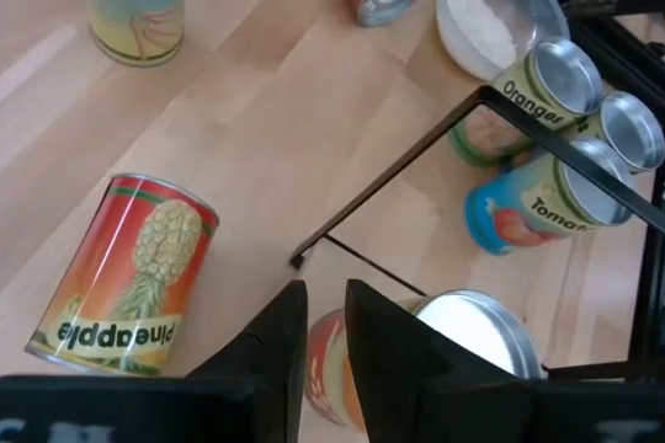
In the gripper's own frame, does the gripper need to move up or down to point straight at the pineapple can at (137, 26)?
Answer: Up
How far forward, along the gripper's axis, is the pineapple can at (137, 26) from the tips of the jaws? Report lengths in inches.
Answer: 7.7 in
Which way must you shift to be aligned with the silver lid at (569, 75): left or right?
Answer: Right
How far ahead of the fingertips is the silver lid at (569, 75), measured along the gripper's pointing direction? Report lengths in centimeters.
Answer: 22.9 cm
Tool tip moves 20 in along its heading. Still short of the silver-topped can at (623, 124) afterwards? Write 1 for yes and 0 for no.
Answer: 0
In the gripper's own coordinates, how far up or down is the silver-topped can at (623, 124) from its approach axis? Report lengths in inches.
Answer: 0.9 in up
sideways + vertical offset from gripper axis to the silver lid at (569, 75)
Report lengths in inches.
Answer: 8.1 in to the right; 2.4 in up
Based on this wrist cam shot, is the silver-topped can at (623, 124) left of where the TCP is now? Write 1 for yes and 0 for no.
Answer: 0
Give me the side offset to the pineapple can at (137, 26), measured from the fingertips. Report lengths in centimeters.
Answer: 11.1 cm to the left
